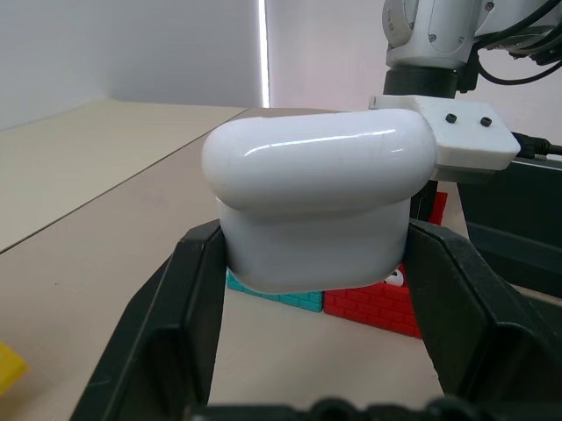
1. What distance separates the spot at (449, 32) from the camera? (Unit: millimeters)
210 millimeters
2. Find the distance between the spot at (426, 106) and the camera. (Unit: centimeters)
18.5 centimeters
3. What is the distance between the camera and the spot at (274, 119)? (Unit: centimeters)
7.8 centimeters
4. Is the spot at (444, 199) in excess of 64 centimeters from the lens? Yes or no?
No
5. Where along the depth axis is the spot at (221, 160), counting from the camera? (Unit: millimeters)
73 millimeters
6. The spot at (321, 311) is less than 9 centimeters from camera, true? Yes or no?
No
